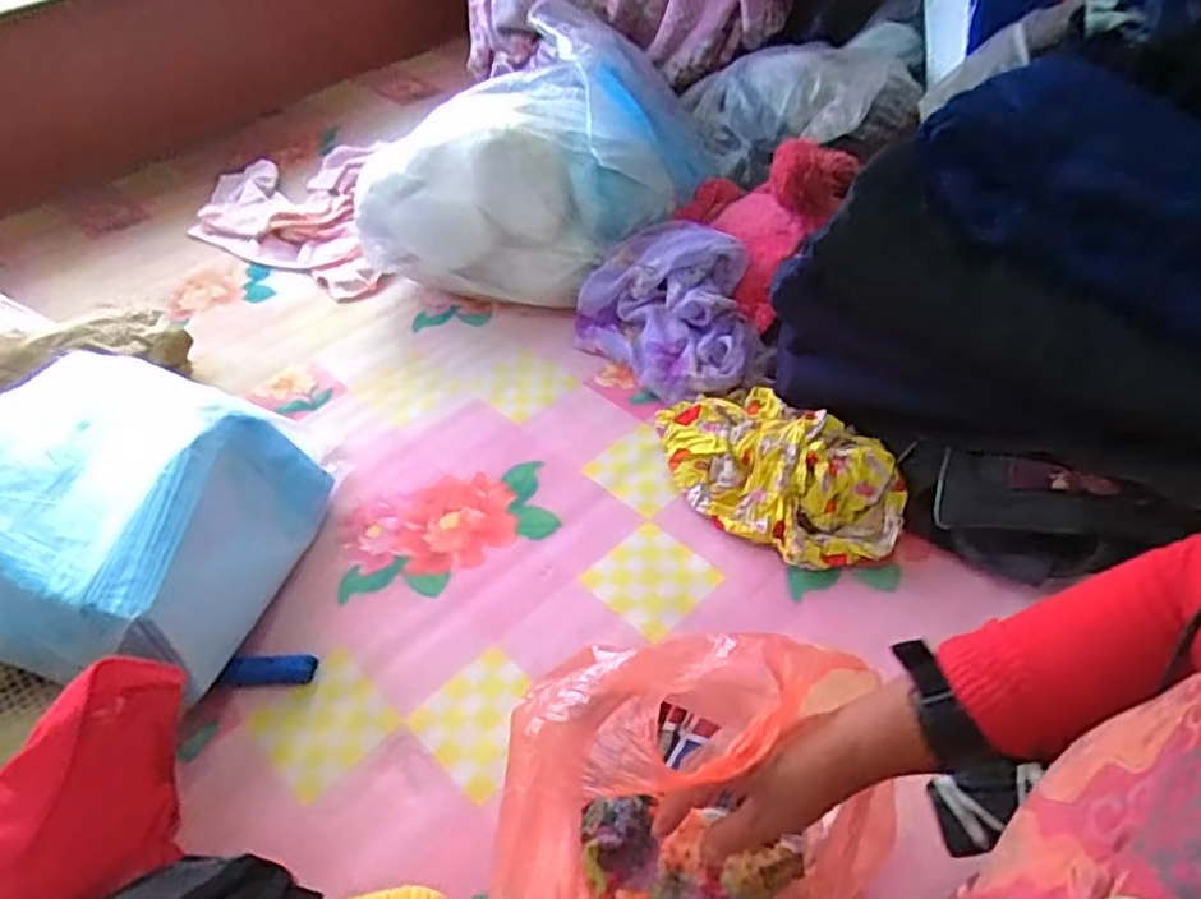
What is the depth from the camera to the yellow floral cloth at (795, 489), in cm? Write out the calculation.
Opposite edges: (658, 412), (899, 538)
Real span parallel to the image plane ≈ 29.7 cm
Apparent span = √((899 − 658)² + (538 − 412)²) = 272 px
Focal length ≈ 790 px
Distance = focal length × real span ÷ apparent span = 790 × 29.7 ÷ 272 = 86.3 cm
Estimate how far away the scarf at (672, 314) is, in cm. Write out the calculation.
Opposite edges: (575, 335), (759, 335)
Real span parallel to the image plane ≈ 23.9 cm
Apparent span = 759 − 575 = 184 px
Distance = focal length × real span ÷ apparent span = 790 × 23.9 ÷ 184 = 102.6 cm
